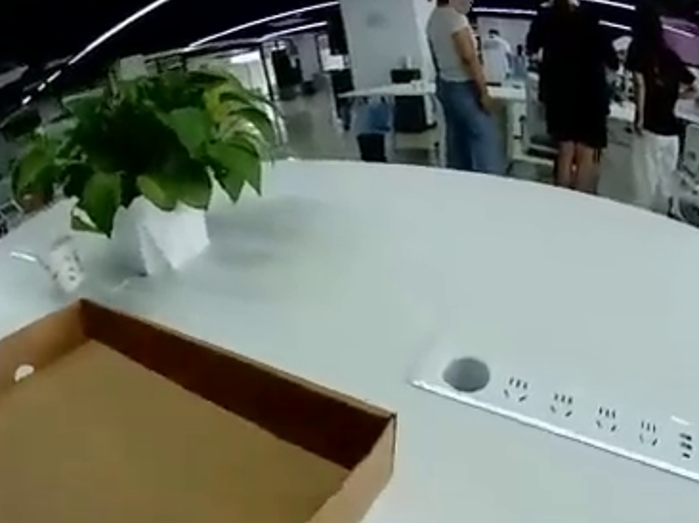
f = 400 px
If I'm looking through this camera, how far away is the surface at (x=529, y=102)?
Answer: 2497 millimetres
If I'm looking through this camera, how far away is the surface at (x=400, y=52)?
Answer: 4812 millimetres
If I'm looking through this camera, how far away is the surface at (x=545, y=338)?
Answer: 358 millimetres
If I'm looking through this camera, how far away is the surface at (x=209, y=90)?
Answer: 474 millimetres
